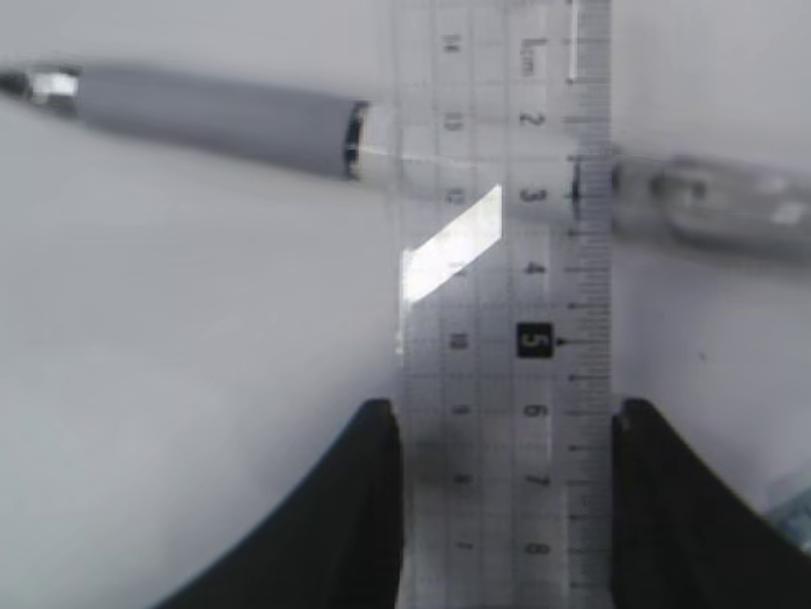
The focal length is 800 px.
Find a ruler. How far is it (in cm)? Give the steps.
Location: (502, 270)
Endpoints: (399, 301), (609, 298)
Size in the image = √((609 - 399)² + (301 - 298)²) = 210 px
True size ≈ 3.0 cm
Distance = focal length × true size / size in the image = 800 × 3.0 / 210 = 11.4 cm
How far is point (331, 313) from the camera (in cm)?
12.6
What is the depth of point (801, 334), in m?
0.121
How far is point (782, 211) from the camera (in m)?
0.118
